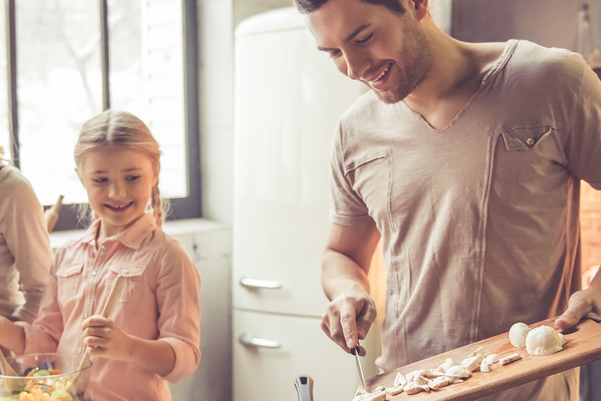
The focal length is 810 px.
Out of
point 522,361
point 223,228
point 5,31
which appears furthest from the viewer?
point 223,228

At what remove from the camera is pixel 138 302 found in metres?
1.82

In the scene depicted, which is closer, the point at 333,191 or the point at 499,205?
the point at 499,205

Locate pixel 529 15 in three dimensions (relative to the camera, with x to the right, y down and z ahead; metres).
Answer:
(0.89, -0.72, 3.33)

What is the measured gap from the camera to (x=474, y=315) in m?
1.51

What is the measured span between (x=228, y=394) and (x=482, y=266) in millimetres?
2455

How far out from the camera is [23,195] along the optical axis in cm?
193

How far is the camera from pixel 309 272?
3.28 meters

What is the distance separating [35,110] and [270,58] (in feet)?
3.22

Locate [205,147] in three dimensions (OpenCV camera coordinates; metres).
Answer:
(-0.47, -0.26, 4.00)

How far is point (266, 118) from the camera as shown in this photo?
337 centimetres

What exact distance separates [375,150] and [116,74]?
2308 millimetres

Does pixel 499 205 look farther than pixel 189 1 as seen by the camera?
No

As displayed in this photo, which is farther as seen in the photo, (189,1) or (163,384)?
(189,1)

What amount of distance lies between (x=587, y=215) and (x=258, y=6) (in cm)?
177

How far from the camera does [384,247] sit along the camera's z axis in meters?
1.65

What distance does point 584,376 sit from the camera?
2.95 meters

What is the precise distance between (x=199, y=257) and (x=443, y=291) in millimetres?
2161

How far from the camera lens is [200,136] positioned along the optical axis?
13.2 ft

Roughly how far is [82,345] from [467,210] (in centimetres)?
86

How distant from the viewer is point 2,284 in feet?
6.37

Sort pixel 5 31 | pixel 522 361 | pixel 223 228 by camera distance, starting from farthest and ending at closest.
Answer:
pixel 223 228, pixel 5 31, pixel 522 361

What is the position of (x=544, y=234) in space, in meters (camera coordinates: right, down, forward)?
(0.43, 0.06, 1.49)
